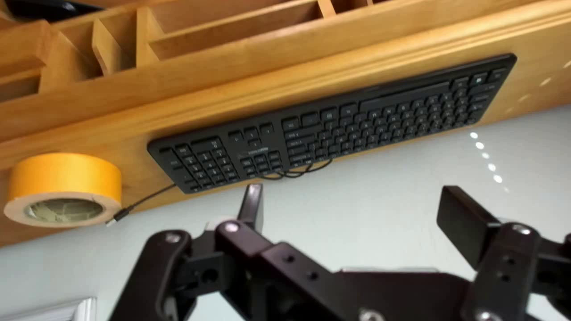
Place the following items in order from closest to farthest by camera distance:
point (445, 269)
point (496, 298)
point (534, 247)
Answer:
point (496, 298) < point (534, 247) < point (445, 269)

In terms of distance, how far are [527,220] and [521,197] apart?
38 millimetres

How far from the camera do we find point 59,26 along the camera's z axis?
508 millimetres

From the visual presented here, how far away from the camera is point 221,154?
1.348 ft

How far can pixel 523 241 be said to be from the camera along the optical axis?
10.8cm

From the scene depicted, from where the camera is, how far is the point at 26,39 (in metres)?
0.474

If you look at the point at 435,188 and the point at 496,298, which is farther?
the point at 435,188

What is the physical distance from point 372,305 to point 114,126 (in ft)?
1.218

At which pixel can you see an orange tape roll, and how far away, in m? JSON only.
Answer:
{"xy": [65, 189], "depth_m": 0.360}

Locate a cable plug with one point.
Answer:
[120,215]

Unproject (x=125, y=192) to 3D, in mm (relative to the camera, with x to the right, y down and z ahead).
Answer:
(-244, 47, 494)

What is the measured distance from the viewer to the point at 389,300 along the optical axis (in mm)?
83

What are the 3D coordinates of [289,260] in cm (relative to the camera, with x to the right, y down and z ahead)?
(0.1, 2.7, 9.0)

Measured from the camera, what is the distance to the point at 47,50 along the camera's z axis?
18.94 inches

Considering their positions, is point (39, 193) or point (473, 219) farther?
point (39, 193)

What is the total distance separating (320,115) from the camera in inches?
15.52

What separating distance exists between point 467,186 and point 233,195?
1.328 feet

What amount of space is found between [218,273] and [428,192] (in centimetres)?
52.1

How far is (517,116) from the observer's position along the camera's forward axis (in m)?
0.565
